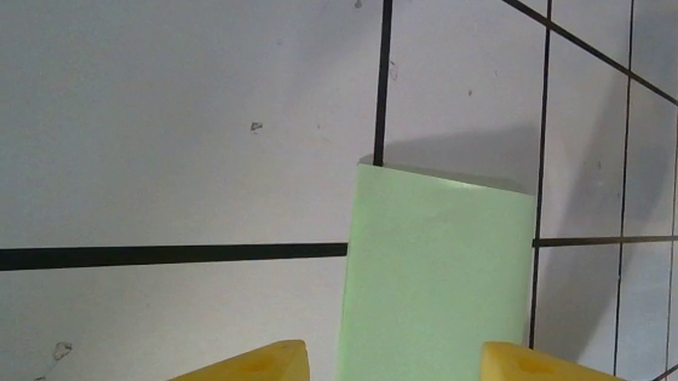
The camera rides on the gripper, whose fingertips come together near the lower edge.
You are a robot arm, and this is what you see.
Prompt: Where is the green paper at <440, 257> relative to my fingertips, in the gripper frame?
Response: 1.7 cm to the right, then 2.4 cm down, then 7.2 cm forward

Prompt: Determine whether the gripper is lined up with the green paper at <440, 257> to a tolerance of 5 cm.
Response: yes

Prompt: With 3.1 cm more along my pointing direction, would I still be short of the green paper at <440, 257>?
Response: yes

